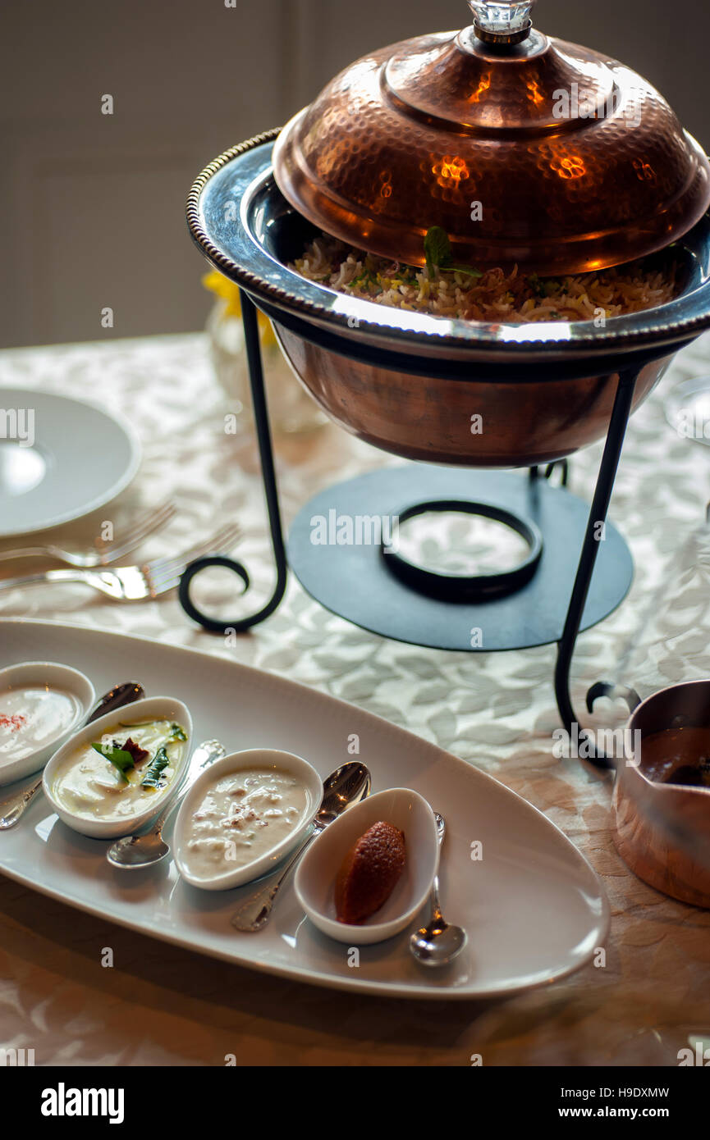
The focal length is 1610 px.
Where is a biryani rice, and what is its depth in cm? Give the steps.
Position in the image: (487, 289)
Edges: (292, 268), (669, 298)
Span in pixels = √((669 − 292)² + (298 − 268)²) = 378 px
True span ≈ 20.8 cm
Distance from the camera = focal length × true span / span in pixels = 1610 × 20.8 / 378 = 88.6 cm
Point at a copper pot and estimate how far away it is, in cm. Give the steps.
Position in the image: (455, 406)
Edges: (301, 382), (637, 406)
Span in pixels = √((637 − 301)² + (406 − 382)²) = 337 px
True span ≈ 18.9 cm
Distance from the camera = focal length × true span / span in pixels = 1610 × 18.9 / 337 = 90.3 cm
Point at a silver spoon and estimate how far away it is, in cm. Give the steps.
Position in the image: (330, 809)
Edges: (241, 929), (362, 765)
Span in pixels = √((362 − 241)² + (929 − 765)²) = 204 px
True span ≈ 11.1 cm
Distance from the camera = focal length × true span / span in pixels = 1610 × 11.1 / 204 = 87.6 cm
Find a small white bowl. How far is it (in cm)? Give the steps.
Position in the image: (95, 734)
Edges: (70, 827), (176, 700)
Span in pixels = √((176 − 70)² + (827 − 700)²) = 165 px
True span ≈ 9.1 cm
Distance from the camera = focal length × true span / span in pixels = 1610 × 9.1 / 165 = 88.8 cm
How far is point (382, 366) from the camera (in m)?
0.872
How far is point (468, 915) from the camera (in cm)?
82.3
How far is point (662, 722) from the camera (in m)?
0.898
